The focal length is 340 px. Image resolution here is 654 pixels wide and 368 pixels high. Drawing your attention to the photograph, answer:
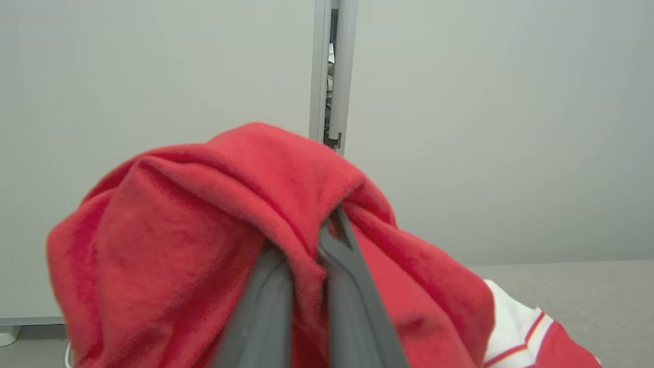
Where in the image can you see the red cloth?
(186, 245)

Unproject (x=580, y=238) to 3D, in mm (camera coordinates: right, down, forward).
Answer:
(706, 152, 947)

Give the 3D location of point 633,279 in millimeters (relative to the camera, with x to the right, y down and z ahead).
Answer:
(423, 132, 463)

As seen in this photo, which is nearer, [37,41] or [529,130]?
[37,41]

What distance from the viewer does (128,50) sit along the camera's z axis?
575 millimetres

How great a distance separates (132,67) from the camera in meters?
0.586

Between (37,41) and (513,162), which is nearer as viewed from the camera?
(37,41)

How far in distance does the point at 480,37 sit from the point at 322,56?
1.068 ft

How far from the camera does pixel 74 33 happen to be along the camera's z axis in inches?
21.56

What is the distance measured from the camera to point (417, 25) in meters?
0.653

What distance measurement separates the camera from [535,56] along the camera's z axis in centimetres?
71.9

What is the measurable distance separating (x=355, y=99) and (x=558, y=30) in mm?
459

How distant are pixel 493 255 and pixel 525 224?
0.384 ft

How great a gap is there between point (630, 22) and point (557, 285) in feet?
2.207

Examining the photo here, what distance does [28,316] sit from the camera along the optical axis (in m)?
0.717

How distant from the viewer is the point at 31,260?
673mm

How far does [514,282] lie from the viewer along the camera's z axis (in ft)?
1.469

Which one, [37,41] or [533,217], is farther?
[533,217]
